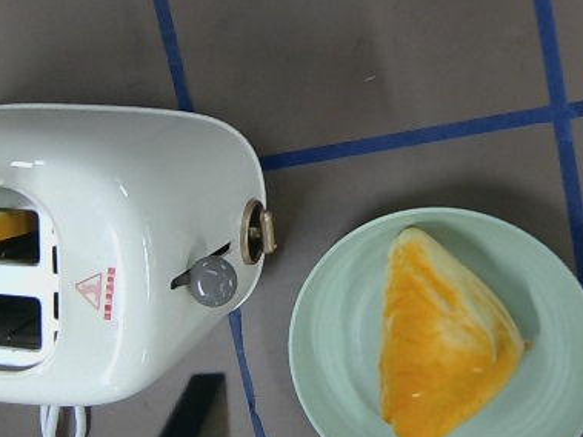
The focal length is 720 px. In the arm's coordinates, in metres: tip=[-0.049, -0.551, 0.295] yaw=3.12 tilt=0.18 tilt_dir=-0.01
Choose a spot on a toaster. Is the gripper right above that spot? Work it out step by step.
Toaster: pixel (66, 313)
Going straight down, the gripper lands at: (469, 168)
Offset right in the picture ≈ -0.178 m
Offset up in the picture ≈ -0.041 m
Picture right, in the arm's axes = (cos(yaw), sin(yaw)) = (cos(3.12), sin(3.12)) = (-1.000, 0.022)
Picture up, in the arm's axes = (-sin(yaw), cos(yaw)) = (-0.022, -1.000)
Move = offset right × picture right + offset up × picture up = -0.178 × (-1.000, 0.022) + (-0.041) × (-0.022, -1.000) = (0.179, 0.037) m
Goal = tip + move = (-0.049, -0.551) + (0.179, 0.037) = (0.130, -0.514) m
Distance to move = √(0.179² + 0.037²) = 0.183 m
Lined up (within 0.02 m)? 0.183 ≥ 0.02, so no
